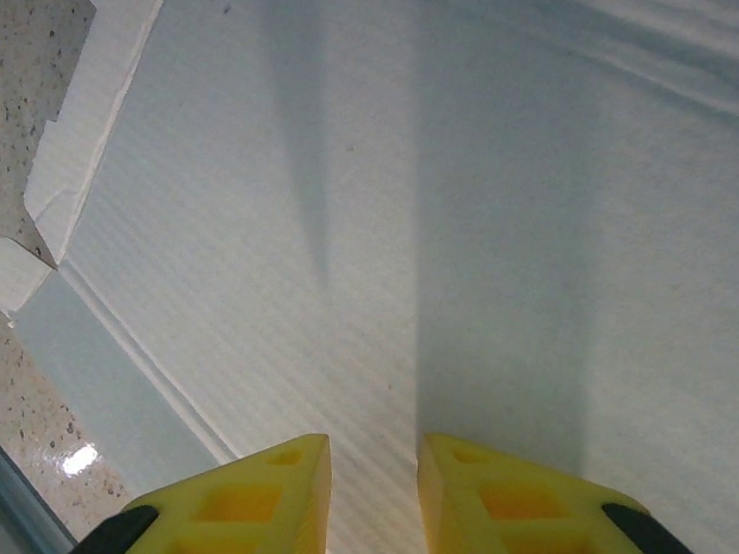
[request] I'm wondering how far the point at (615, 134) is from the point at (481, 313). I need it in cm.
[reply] 4.0 cm
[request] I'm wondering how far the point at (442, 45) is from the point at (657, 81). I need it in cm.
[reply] 4.1 cm
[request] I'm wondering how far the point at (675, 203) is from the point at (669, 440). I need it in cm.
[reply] 3.9 cm
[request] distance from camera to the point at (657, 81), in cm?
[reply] 7.9 cm
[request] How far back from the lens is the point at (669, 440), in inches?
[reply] 3.0 in
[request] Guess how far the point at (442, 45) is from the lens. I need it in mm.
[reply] 97 mm
